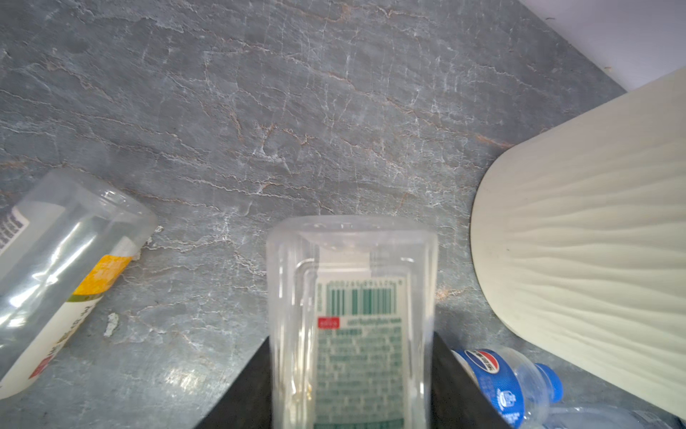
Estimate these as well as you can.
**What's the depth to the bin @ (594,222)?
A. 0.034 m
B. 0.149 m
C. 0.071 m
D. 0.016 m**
B. 0.149 m

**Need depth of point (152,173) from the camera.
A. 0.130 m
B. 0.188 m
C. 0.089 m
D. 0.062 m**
B. 0.188 m

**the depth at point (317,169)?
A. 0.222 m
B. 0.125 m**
A. 0.222 m

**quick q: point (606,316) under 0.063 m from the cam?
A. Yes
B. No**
B. No

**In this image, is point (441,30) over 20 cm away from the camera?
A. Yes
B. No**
A. Yes

